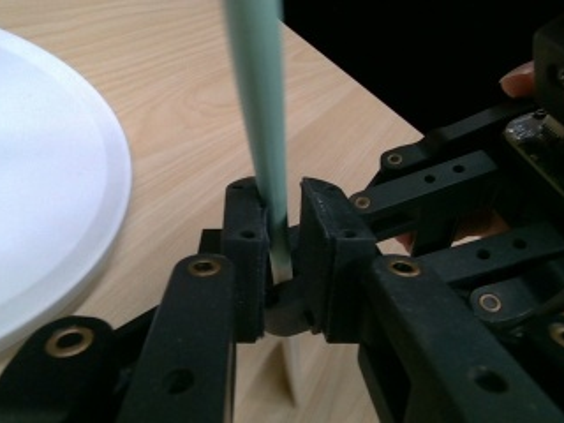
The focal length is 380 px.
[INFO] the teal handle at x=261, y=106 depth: 8 cm
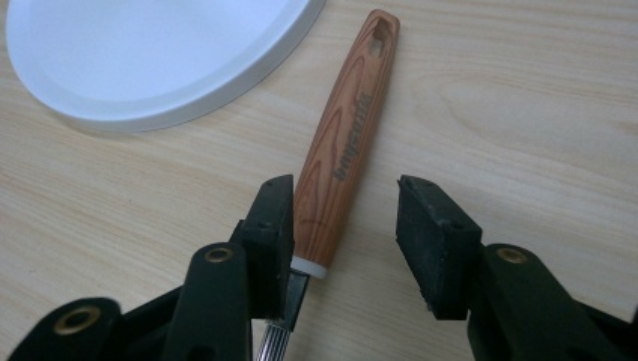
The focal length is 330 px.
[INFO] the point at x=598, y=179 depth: 12 cm
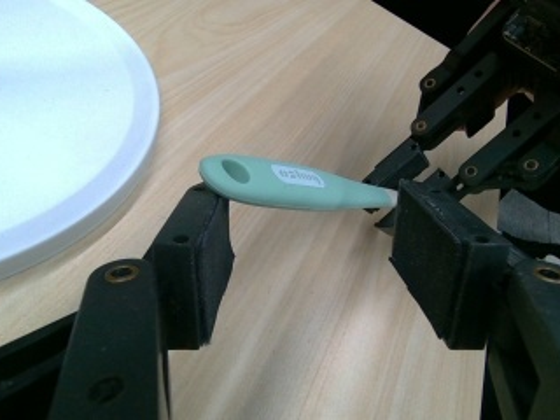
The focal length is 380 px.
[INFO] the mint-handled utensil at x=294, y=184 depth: 10 cm
